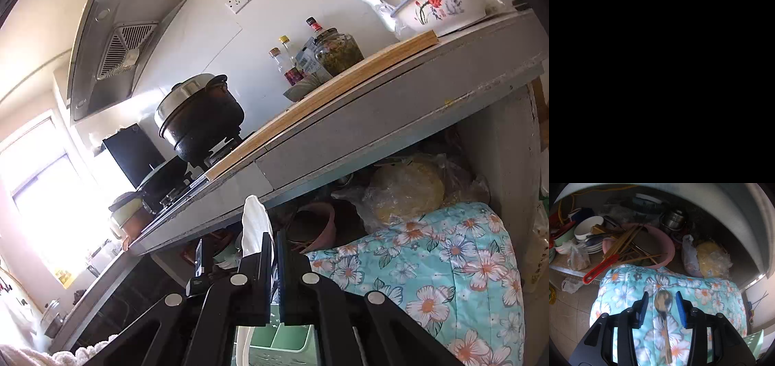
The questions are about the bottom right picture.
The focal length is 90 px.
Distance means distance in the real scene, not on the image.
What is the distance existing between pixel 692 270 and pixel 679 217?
1.006 feet

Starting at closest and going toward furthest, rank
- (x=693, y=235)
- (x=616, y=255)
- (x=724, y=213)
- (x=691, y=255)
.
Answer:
(x=724, y=213), (x=616, y=255), (x=691, y=255), (x=693, y=235)

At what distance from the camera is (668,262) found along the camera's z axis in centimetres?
28.9

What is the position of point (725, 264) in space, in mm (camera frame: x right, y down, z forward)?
(313, -40, 345)

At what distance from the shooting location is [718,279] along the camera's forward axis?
0.973 feet

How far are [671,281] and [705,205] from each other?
156mm

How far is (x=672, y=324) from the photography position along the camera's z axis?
14.2cm

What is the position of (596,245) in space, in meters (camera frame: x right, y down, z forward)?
(-0.248, -0.102, 0.248)

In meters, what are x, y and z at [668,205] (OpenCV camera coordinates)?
(0.033, -0.374, 0.379)

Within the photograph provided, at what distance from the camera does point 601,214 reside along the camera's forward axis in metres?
0.288

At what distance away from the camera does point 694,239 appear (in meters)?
0.414

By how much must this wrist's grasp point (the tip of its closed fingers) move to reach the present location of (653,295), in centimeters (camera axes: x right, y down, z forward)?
(-1.7, 0.8, 2.8)

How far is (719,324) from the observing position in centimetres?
5.2

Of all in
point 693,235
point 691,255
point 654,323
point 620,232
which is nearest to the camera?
point 654,323

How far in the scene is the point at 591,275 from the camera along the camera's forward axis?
0.150 m

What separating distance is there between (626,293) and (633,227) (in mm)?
293

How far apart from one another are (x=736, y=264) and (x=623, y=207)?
0.750m

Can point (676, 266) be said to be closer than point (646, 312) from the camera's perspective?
No

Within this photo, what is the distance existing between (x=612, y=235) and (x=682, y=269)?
33.4 centimetres

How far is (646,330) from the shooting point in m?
0.122

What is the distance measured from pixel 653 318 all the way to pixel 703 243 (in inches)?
15.99

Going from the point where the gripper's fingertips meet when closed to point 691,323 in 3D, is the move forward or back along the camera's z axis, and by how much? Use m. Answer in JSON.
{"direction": "back", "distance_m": 0.066}

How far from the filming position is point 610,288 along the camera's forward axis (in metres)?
0.139

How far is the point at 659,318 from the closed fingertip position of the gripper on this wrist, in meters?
0.050

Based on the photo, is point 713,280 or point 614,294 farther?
point 713,280

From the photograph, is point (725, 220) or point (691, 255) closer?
point (725, 220)

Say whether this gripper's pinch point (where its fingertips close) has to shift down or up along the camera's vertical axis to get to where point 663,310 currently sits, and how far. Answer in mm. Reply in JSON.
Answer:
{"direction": "down", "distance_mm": 35}
